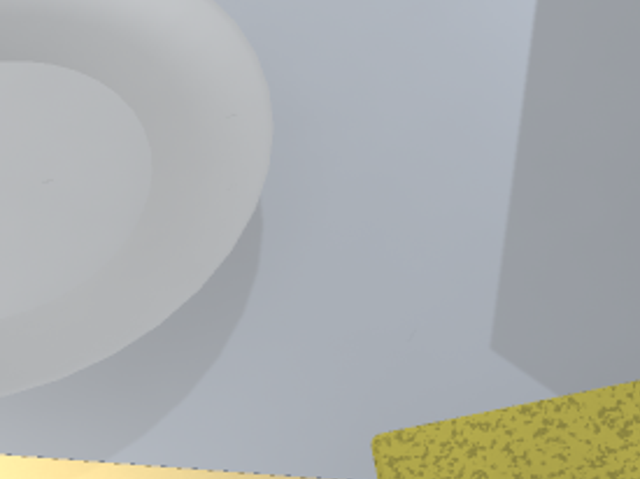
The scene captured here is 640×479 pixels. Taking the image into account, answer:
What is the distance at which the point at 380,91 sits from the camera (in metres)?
0.779

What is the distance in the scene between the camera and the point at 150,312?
2.343 feet

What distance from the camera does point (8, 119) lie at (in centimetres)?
78.5

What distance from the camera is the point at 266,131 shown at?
0.749 m

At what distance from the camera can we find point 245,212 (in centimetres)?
73.1

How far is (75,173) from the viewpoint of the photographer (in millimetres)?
768

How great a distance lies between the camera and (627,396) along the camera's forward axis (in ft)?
2.137

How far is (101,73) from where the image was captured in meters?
0.791
